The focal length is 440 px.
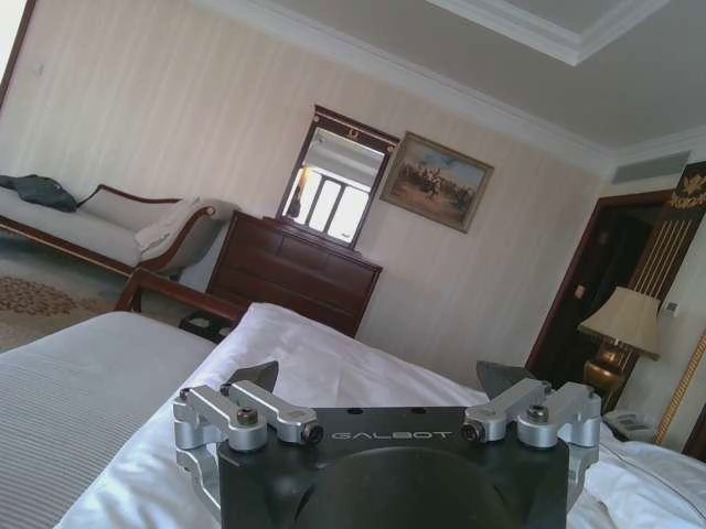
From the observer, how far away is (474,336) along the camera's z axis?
3807mm

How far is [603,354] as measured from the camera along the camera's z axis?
100.85 inches

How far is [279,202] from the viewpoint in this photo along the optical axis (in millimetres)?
3621

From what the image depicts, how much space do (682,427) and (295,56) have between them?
3588 mm

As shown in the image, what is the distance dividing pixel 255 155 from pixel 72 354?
270.0 centimetres

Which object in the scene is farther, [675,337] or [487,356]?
[487,356]

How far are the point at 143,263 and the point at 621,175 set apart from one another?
3724mm

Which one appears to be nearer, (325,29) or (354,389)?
(354,389)

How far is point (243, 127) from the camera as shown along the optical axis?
11.677 ft

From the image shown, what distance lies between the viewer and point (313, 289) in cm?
324.7

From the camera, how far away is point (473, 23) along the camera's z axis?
2649mm

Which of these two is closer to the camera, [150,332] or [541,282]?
[150,332]

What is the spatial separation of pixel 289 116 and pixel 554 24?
2004mm

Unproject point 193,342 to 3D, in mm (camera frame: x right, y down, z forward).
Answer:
(-586, 260, 1574)

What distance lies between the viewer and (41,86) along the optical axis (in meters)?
3.445

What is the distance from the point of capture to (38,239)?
2.841m

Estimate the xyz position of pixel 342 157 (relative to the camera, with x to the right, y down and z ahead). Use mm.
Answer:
(-105, -936, 3585)

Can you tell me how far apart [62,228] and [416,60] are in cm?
284.6

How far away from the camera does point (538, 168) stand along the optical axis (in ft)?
12.183

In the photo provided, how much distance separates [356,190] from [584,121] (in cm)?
185.3

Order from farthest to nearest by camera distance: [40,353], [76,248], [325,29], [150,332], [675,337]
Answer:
[325,29] > [76,248] > [675,337] > [150,332] > [40,353]

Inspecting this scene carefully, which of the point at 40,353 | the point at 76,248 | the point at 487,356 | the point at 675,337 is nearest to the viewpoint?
the point at 40,353

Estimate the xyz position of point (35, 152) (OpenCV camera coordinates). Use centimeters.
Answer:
(-257.9, -95.4, 348.0)
